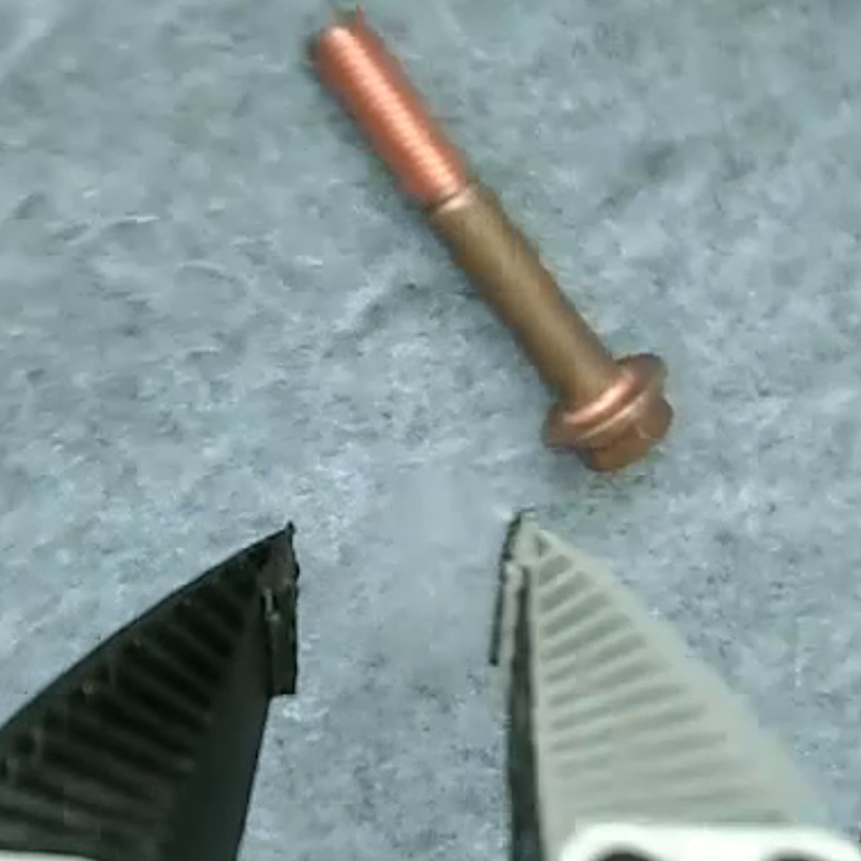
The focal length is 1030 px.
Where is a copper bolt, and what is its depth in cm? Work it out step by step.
Position in the image: (613, 412)
Endpoints: (316, 69), (646, 451)
Size in the image = sqrt((646 - 316)^2 + (451 - 69)^2) = 505 px
Real size ≈ 7.3 cm
Distance from the camera = focal length * real size / size in the image = 1030 * 7.3 / 505 = 14.9 cm
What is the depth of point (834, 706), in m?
0.181
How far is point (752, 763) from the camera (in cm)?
9.1
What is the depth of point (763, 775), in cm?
9.0
